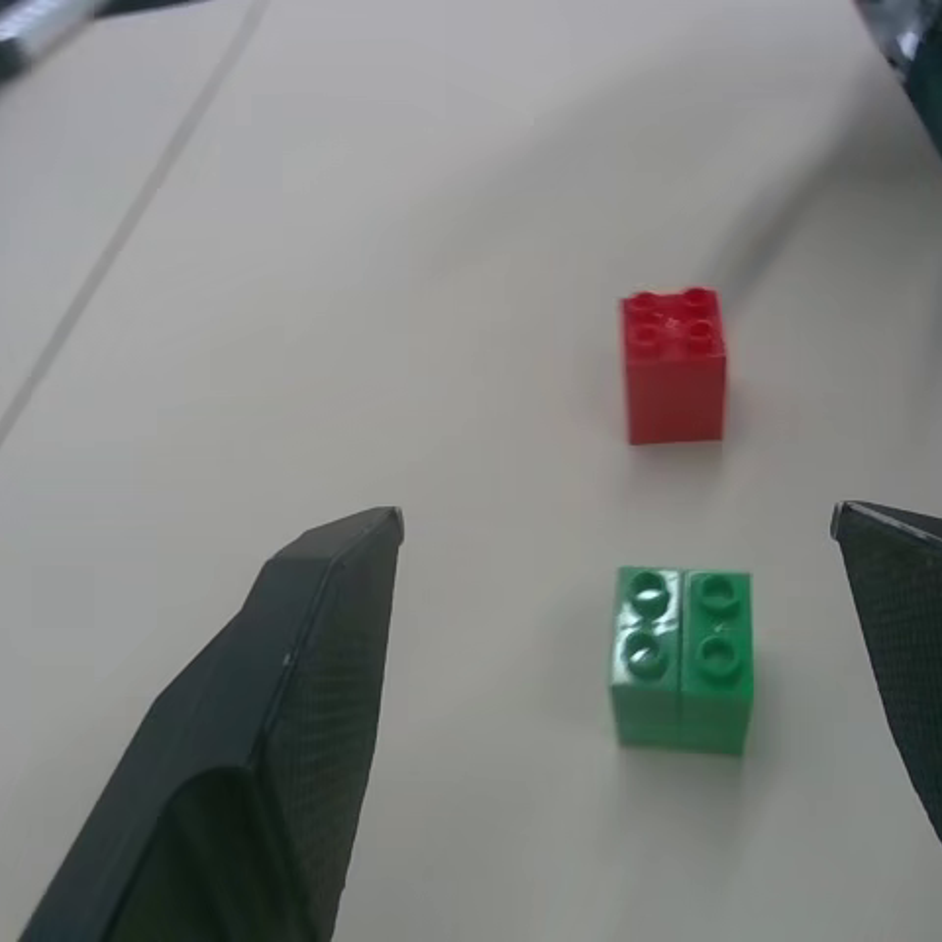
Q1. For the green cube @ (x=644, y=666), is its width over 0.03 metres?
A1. No.

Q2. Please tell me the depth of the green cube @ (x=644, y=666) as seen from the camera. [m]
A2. ~0.168 metres.

